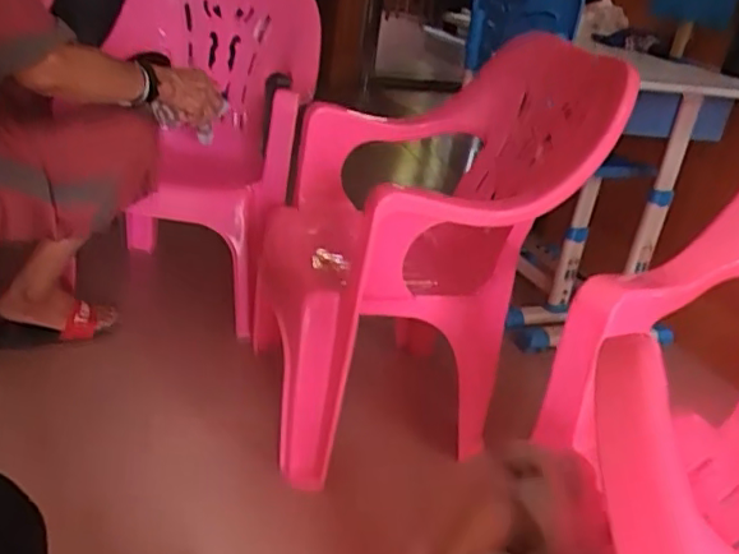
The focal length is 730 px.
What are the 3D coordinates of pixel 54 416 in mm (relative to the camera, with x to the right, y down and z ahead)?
(-582, 258, 1343)

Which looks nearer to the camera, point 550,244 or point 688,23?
point 688,23

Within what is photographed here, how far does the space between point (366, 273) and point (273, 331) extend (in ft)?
1.509

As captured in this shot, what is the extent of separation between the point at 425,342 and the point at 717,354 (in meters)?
0.752

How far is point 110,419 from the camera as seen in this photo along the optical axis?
4.411ft

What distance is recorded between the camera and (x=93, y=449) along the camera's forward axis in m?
1.302

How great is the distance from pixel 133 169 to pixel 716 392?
1.436 metres

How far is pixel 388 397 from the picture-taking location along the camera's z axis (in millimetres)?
1322

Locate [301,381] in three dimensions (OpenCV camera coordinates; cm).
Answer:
(-10.7, 16.4, 114.9)

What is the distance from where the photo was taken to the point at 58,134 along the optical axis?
4.184 ft

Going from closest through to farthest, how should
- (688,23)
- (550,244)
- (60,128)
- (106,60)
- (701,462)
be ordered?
(701,462)
(106,60)
(60,128)
(688,23)
(550,244)

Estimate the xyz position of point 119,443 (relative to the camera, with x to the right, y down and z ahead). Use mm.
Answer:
(-451, 300, 1310)

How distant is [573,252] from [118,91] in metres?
1.046

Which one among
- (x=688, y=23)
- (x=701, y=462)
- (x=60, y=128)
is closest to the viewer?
(x=701, y=462)

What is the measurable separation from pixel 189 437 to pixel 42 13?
2.402 feet

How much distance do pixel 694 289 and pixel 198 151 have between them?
1145 mm

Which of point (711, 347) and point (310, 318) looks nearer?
point (310, 318)

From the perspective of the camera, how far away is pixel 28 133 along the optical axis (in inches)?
47.05

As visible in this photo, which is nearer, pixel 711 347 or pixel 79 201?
pixel 79 201

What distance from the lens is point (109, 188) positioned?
4.334 feet

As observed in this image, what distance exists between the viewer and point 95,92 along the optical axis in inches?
42.77

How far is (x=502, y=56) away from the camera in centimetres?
133.2

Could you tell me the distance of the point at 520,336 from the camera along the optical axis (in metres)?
1.603
